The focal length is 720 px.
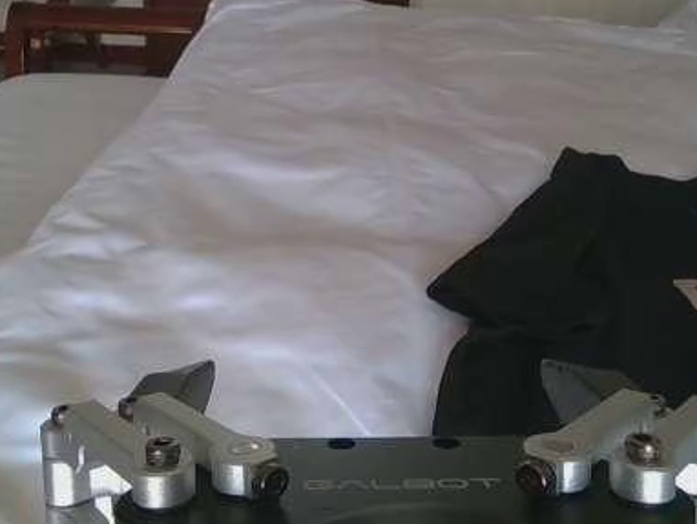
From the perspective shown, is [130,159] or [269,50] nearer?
[130,159]

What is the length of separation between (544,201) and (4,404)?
1.318 ft

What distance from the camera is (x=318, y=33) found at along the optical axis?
1.201 m

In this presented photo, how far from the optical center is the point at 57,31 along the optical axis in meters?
1.610

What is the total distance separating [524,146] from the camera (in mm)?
750

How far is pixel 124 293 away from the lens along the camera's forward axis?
0.457 m

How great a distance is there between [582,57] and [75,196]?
0.881m

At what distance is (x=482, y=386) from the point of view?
0.385 meters

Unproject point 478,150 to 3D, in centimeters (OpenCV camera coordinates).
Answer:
(13.2, -11.3, 72.5)

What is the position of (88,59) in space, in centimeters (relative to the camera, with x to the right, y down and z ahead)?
(-123.0, -95.8, 332.2)

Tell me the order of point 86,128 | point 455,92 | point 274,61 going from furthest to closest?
1. point 86,128
2. point 274,61
3. point 455,92

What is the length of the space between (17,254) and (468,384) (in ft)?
1.058

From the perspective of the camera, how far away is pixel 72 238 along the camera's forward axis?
0.513 m

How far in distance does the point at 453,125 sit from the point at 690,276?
0.347 metres

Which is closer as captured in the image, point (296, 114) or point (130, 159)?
point (130, 159)

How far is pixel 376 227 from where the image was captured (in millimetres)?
551

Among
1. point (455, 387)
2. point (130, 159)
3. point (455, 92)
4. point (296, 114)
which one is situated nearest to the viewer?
point (455, 387)

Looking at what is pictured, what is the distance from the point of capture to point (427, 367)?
15.77 inches

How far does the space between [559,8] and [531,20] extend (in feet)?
7.190

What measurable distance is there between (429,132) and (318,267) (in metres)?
0.328

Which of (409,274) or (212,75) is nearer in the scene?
(409,274)

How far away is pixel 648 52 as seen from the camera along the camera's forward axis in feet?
4.001

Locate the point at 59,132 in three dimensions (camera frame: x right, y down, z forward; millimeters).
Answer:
(-503, -226, 1231)
